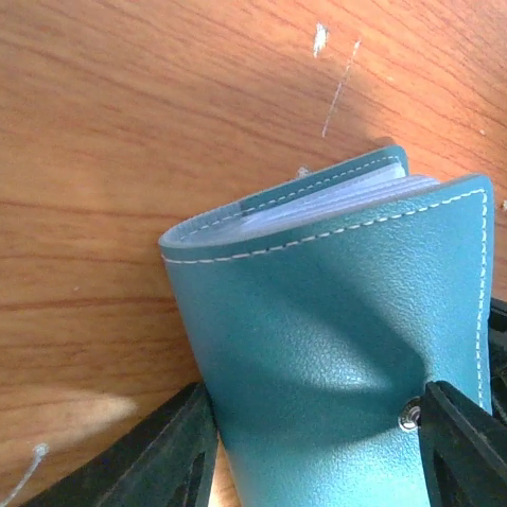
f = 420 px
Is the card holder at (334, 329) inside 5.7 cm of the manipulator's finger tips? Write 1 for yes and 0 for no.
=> 1
